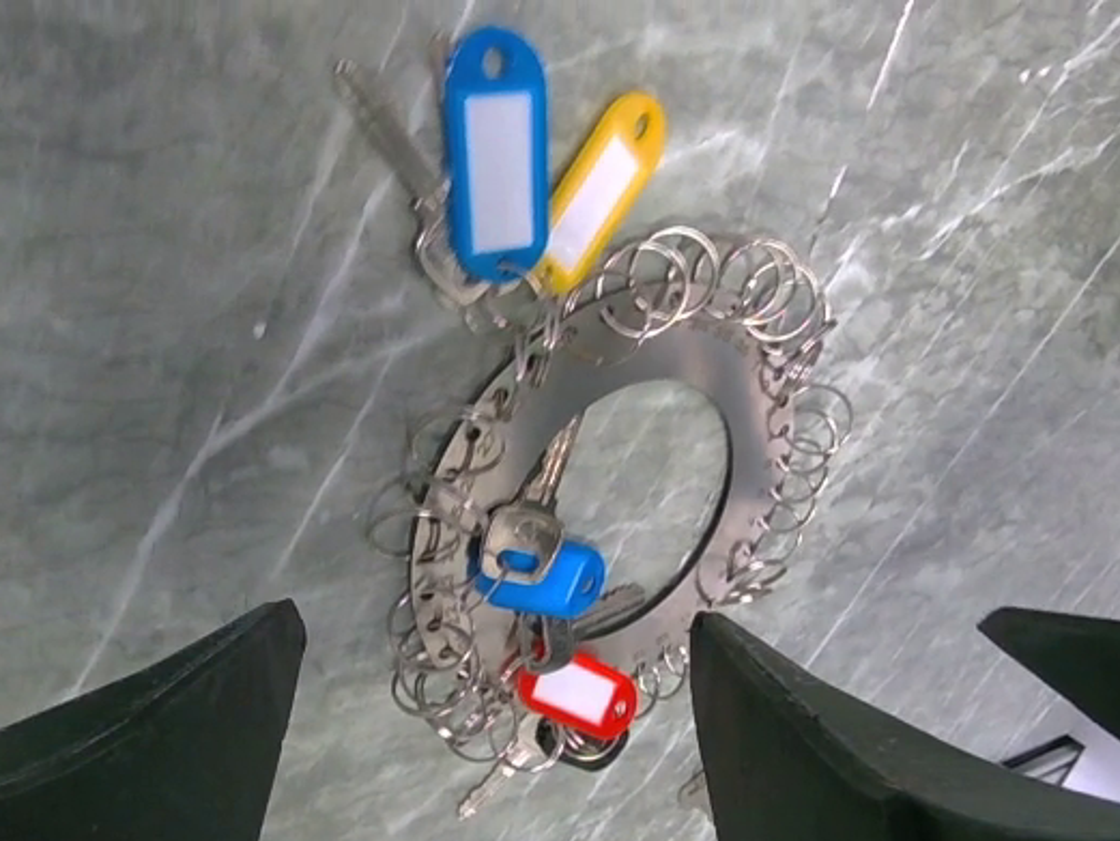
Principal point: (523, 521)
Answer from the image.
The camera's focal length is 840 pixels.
Suppose the camera sits at the origin with axes x right, y forward, z up. Where, in centimeters, is the red tag?
=> (1.7, 26.2, -5.3)
What would the coordinates of the blue-headed key be in the camera's reference frame (x right, y forward, z up), in centimeters?
=> (0.7, 23.8, -1.6)
